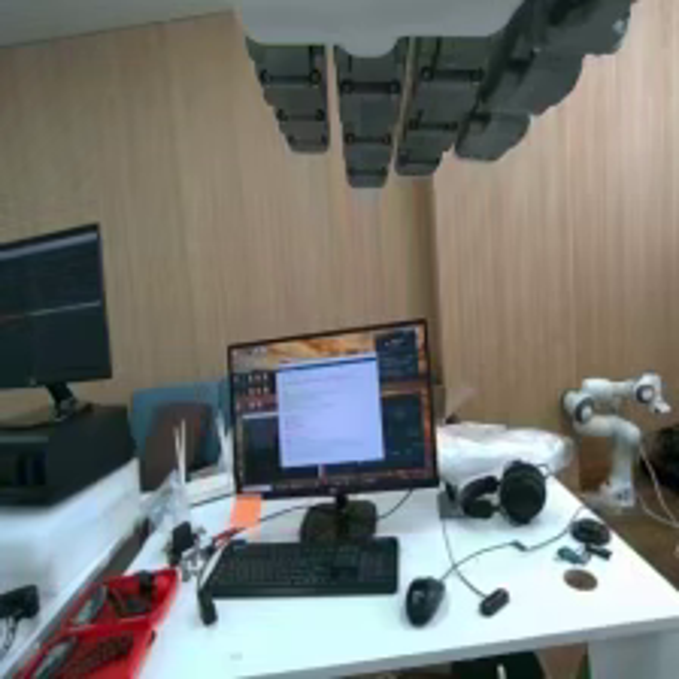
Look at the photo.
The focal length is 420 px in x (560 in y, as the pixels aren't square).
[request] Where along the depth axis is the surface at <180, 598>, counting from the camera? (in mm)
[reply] Roughly 898 millimeters
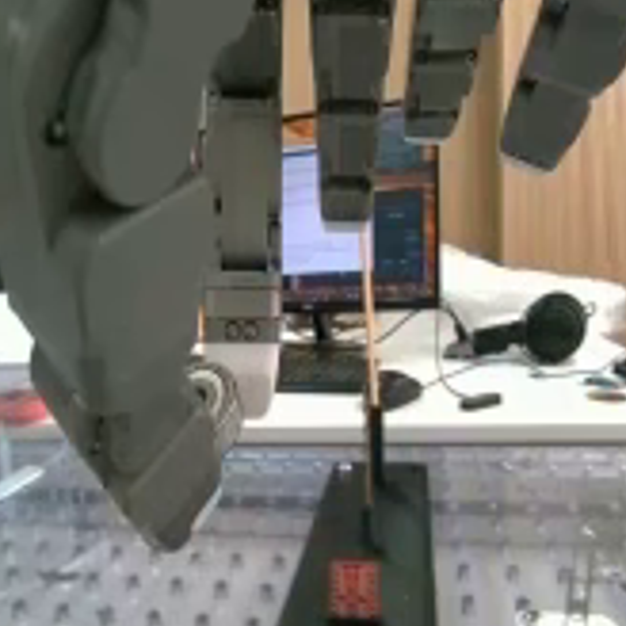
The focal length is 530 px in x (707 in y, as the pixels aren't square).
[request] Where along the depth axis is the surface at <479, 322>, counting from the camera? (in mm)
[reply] Roughly 1064 millimeters
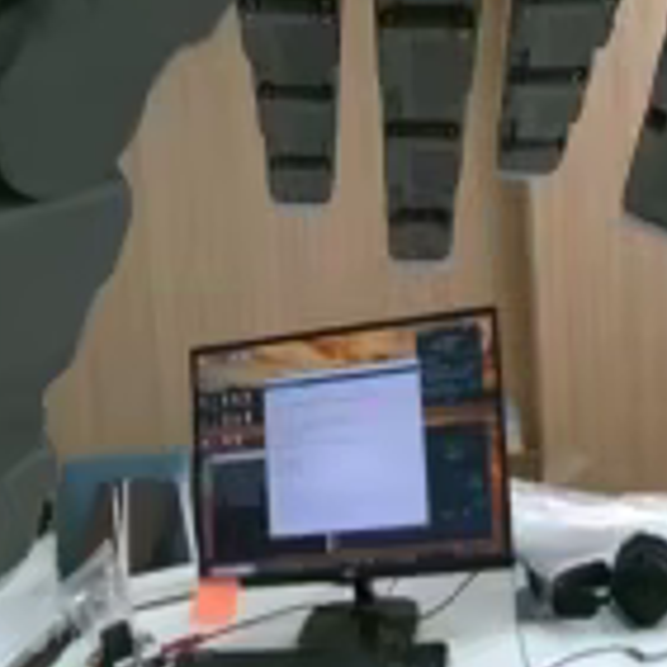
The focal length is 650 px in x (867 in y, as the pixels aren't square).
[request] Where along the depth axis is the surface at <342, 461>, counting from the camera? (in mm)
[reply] Roughly 1050 millimeters
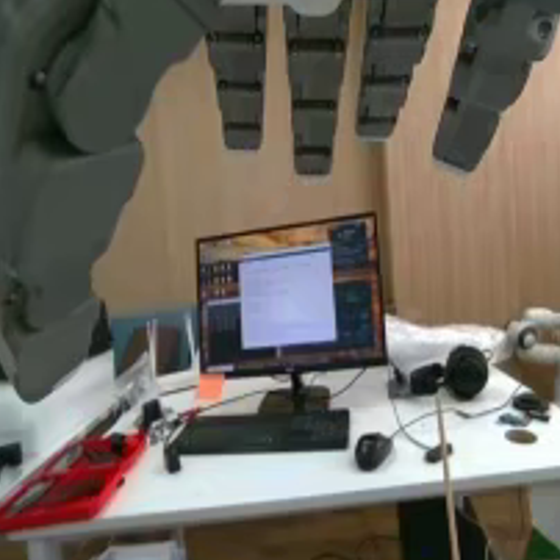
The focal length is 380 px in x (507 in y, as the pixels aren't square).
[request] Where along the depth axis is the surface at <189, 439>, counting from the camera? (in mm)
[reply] Roughly 926 millimeters
